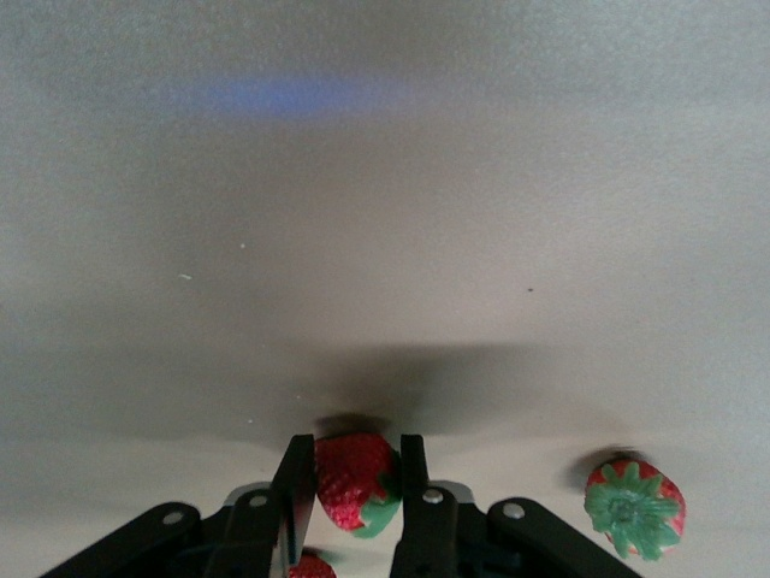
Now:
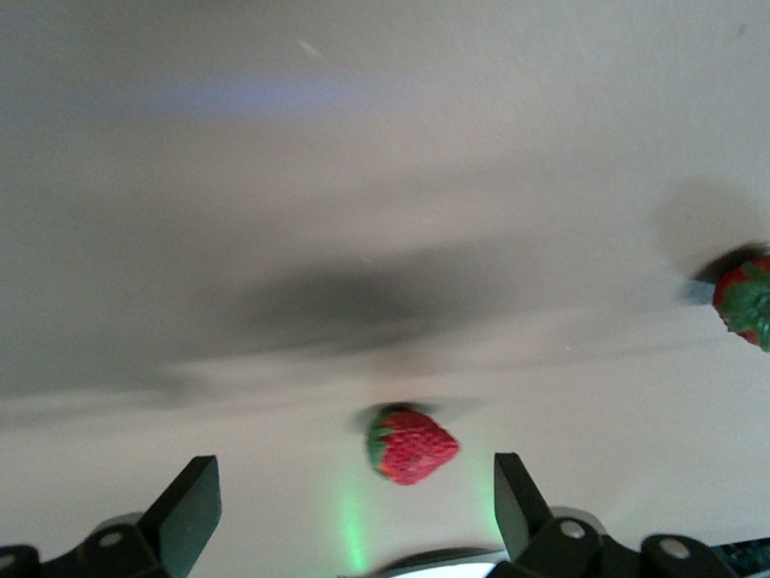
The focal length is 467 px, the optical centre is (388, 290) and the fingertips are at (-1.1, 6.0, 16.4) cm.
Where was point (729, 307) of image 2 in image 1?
[590, 507]
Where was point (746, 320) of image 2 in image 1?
[603, 523]
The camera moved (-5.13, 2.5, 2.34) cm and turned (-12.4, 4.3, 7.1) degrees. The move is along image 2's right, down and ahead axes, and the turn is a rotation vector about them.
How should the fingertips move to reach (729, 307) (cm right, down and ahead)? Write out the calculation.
Same point in image 1: (590, 507)
Lens distortion: small
Corrected for the turn = (590, 507) rotated by (12.4, -4.3, -7.1) degrees = (555, 368)
Disparity in x = 555 − 729 = -174 px
Pixels from centre = 555 − 388 = 167 px
Depth = (focal length × move right − pixels from centre × move ahead) ÷ disparity = (467 × (-5.13) − 167 × 2.34) ÷ (-174) = (-2395.71 − 390.78) ÷ (-174) = -2786.49 ÷ (-174) = 16.0 cm
Right of the camera ≈ 11.9 cm
Down from the camera ≈ 0.6 cm
Offset = (right, down, depth) − fingertips = (11.9, 0.6, 16.0) − (-1.1, 6.0, 16.4) = (13.0, -5.4, -0.4) cm
Between the fingers? no
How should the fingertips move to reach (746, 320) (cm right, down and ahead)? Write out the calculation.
Same point in image 1: (603, 523)
Lens distortion: small
Corrected for the turn = (603, 523) rotated by (12.4, -4.3, -7.1) degrees = (567, 380)
Disparity in x = 567 − 746 = -179 px
Pixels from centre = 567 − 388 = 179 px
Depth = (focal length × move right − pixels from centre × move ahead) ÷ disparity = (467 × (-5.13) − 179 × 2.34) ÷ (-179) = (-2395.71 − 418.86) ÷ (-179) = -2814.57 ÷ (-179) = 15.7 cm
Right of the camera ≈ 12.2 cm
Down from the camera ≈ 1.0 cm
Offset = (right, down, depth) − fingertips = (12.2, 1.0, 15.7) − (-1.1, 6.0, 16.4) = (13.3, -5.0, -0.7) cm
Between the fingers? no
